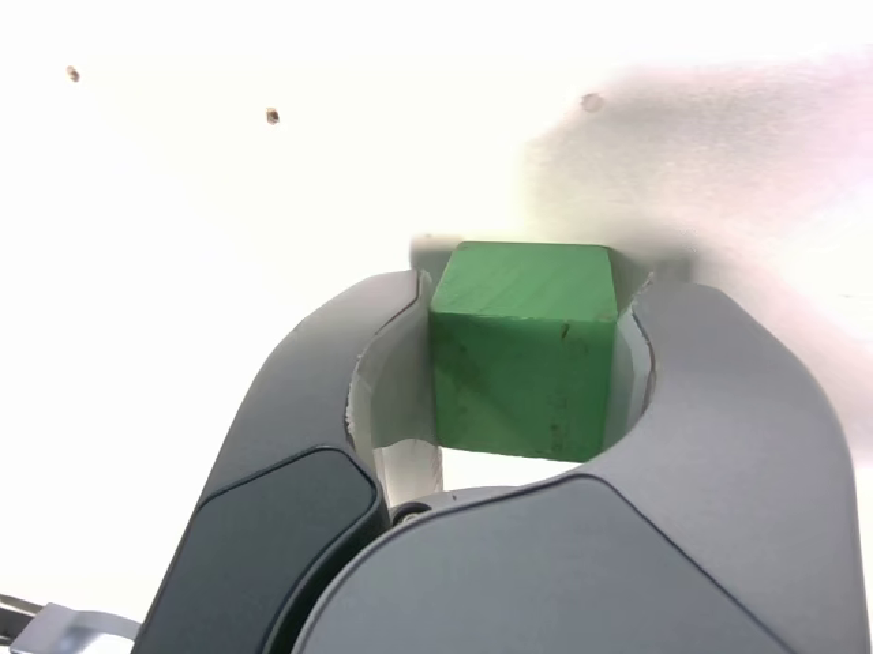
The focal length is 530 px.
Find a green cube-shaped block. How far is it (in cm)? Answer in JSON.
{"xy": [523, 312], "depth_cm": 11.2}
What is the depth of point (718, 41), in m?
0.111
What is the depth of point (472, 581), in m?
0.054
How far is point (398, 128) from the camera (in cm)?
13.4
